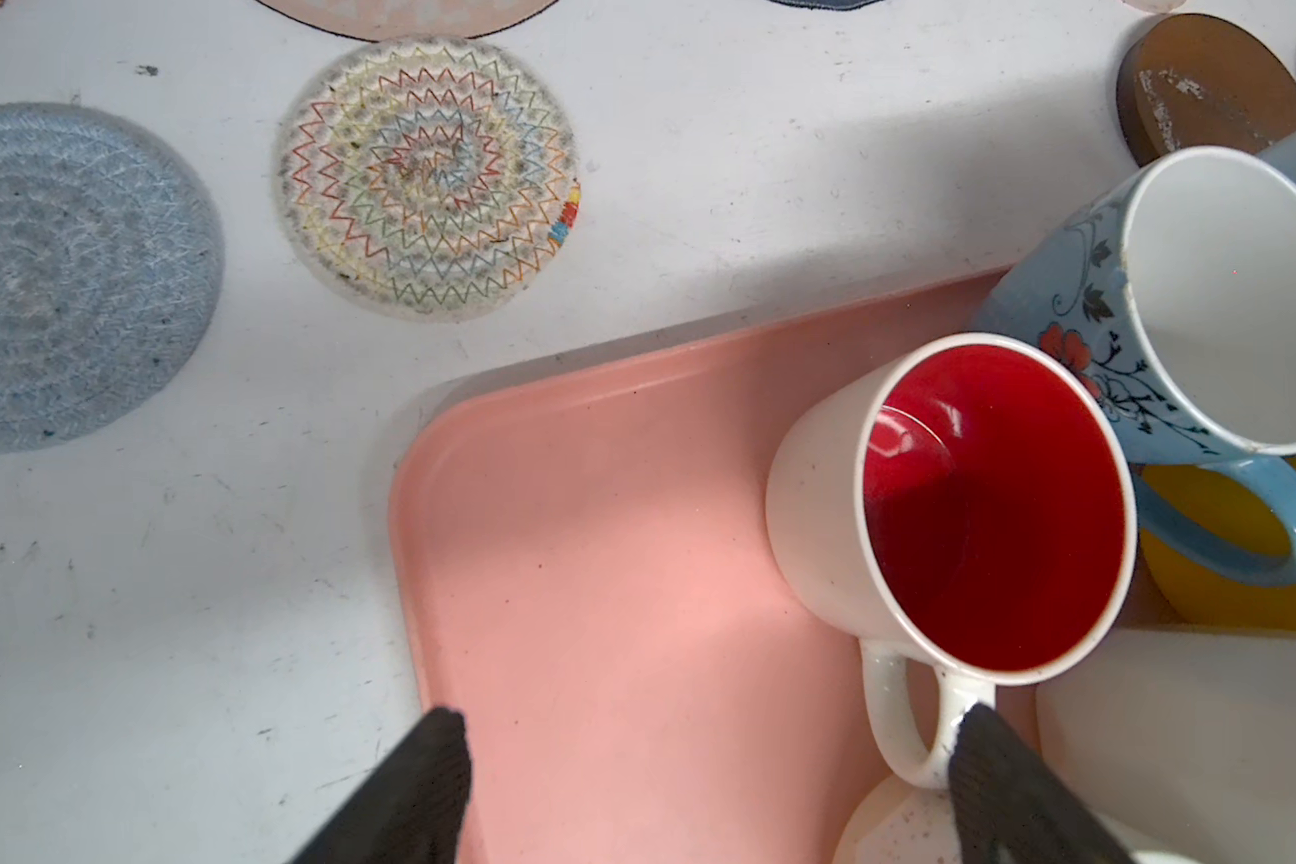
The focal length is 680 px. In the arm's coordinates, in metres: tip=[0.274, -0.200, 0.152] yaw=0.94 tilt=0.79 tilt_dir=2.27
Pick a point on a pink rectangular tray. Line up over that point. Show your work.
Pink rectangular tray: pixel (652, 688)
Going straight down, the gripper lands at: (609, 638)
Error right in the image ≈ 0.015 m
Error up in the image ≈ -0.015 m
Image right, in the arm's axes = (cos(yaw), sin(yaw)) = (cos(0.94), sin(0.94)) = (0.590, 0.808)
Image up, in the arm's axes = (-sin(yaw), cos(yaw)) = (-0.808, 0.590)
Move = error right × image right + error up × image up = 0.015 × (0.590, 0.808) + (-0.015) × (-0.808, 0.590) = (0.021, 0.003) m
Goal = tip + move = (0.274, -0.200) + (0.021, 0.003) = (0.295, -0.197) m
Length of the move = √(0.021² + 0.003²) = 0.021 m
Lined up before the move (within 0.02 m)? 0.021 ≥ 0.02, so no
